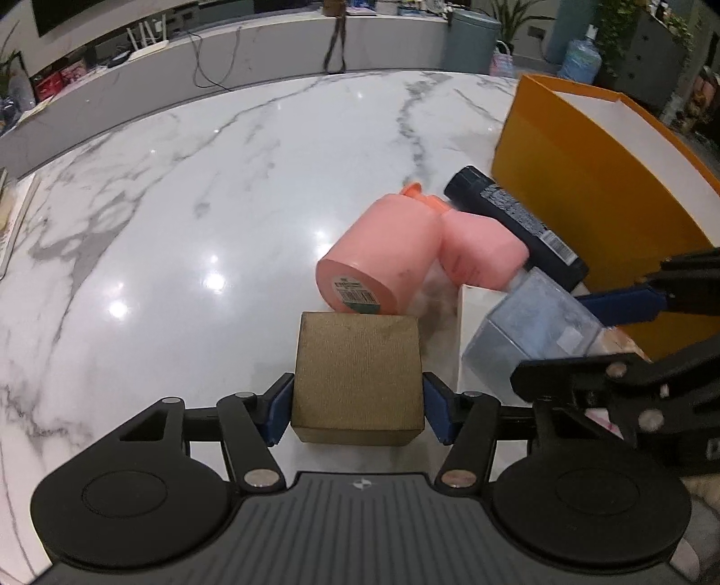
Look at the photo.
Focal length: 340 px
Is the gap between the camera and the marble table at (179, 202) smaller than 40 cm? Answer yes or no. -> Yes
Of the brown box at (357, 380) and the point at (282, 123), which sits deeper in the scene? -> The point at (282, 123)
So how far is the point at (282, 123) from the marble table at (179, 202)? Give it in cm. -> 15.8 cm
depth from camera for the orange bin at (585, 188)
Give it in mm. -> 209 mm
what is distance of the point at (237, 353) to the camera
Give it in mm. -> 200 mm
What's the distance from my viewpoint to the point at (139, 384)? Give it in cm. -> 18.2 cm
